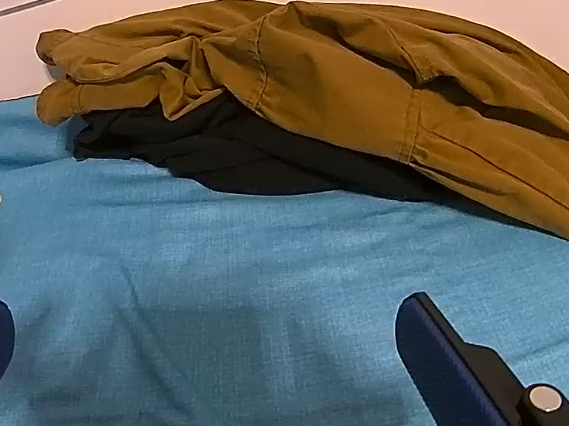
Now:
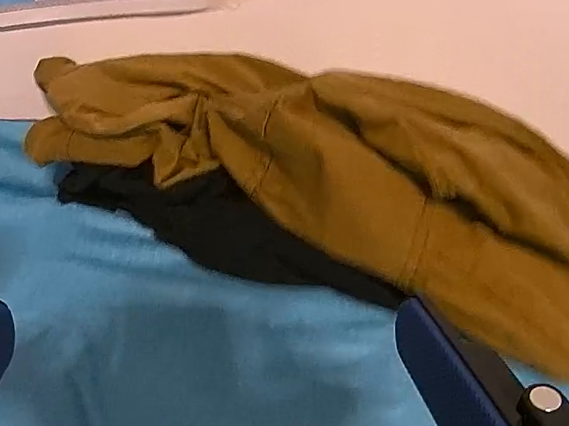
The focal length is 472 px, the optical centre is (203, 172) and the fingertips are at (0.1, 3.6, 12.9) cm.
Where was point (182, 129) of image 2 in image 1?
[182, 65]
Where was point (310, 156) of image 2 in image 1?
[302, 63]
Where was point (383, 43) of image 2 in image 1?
out of view
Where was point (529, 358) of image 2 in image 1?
[538, 217]
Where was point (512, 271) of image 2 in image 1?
[504, 139]
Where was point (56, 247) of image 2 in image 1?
[78, 199]
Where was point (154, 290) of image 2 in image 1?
[176, 219]
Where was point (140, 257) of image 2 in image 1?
[159, 193]
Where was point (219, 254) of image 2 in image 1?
[233, 173]
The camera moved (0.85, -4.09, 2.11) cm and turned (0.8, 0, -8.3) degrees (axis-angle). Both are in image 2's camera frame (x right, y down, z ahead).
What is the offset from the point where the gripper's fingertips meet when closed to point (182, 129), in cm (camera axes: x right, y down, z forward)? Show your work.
In image 1: (182, 65)
Lens distortion: small
Corrected for the turn = (182, 65) rotated by (-0.8, 0, 8.3) degrees = (197, 70)
Shift in y = 70 - 129 = -59 px
Pixels from centre = 70 - 172 = -102 px
Depth = (focal length * move down - pixels from centre * move ahead) / shift = (472 * (-4.09) - (-102) * 2.11) / (-59) = (-1930.48 - (-215.22)) / (-59) = -1715.26 / (-59) = 29.1 cm
Right of the camera = (x - centre x) * depth / focal length = (182 - 203) * 29.1 / 472 = -1.3 cm
Down from the camera = (y - centre y) * depth / focal length = (129 - 172) * 29.1 / 472 = -2.7 cm
From the fingertips = (right, down, depth) - fingertips = (-1.3, -2.7, 29.1) - (0.1, 3.6, 12.9) = (-1.4, -6.3, 16.2) cm
Between the fingers? no
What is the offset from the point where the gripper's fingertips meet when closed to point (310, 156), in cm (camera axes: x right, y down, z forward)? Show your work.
In image 1: (302, 63)
Lens distortion: small
Corrected for the turn = (302, 63) rotated by (-0.8, 0, 8.3) degrees = (316, 85)
Shift in y = 85 - 156 = -71 px
Pixels from centre = 85 - 172 = -87 px
Depth = (focal length * move down - pixels from centre * move ahead) / shift = (472 * (-4.09) - (-87) * 2.11) / (-71) = (-1930.48 - (-183.57)) / (-71) = -1746.91 / (-71) = 24.6 cm
Right of the camera = (x - centre x) * depth / focal length = (310 - 203) * 24.6 / 472 = 5.6 cm
Down from the camera = (y - centre y) * depth / focal length = (156 - 172) * 24.6 / 472 = -0.8 cm
From the fingertips = (right, down, depth) - fingertips = (5.6, -0.8, 24.6) - (0.1, 3.6, 12.9) = (5.5, -4.4, 11.7) cm
Between the fingers? no
